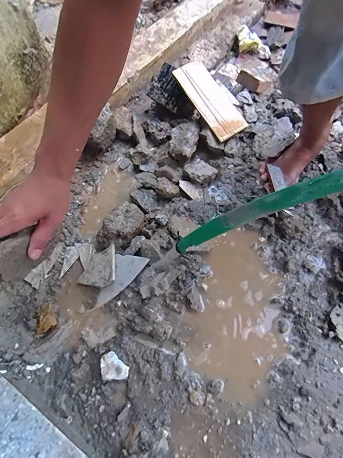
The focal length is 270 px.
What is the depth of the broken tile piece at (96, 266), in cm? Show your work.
Opposite edges: (113, 244), (88, 285)
Physical span ≈ 10.6 cm
Span in pixels = √((113 − 88)² + (285 − 244)²) = 48 px
Depth = focal length × physical span / span in pixels = 270 × 10.6 / 48 = 59.6 cm
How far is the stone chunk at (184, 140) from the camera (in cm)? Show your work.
Opposite edges: (187, 121), (187, 158)
Physical span ≈ 9.8 cm
Span in pixels = 158 − 121 = 37 px
Depth = focal length × physical span / span in pixels = 270 × 9.8 / 37 = 71.5 cm
